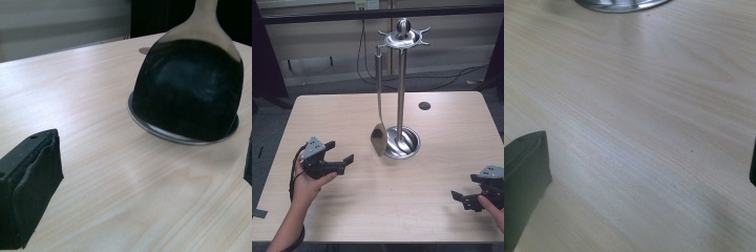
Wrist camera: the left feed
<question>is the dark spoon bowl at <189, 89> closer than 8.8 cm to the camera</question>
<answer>No</answer>
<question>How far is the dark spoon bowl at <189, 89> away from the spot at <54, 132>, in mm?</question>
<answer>160 mm</answer>
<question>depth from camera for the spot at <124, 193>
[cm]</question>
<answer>19.9 cm</answer>
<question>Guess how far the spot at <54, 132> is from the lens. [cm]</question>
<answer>9.2 cm</answer>
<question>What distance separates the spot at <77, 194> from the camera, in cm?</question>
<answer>19.6 cm</answer>
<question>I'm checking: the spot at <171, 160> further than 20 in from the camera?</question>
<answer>No</answer>
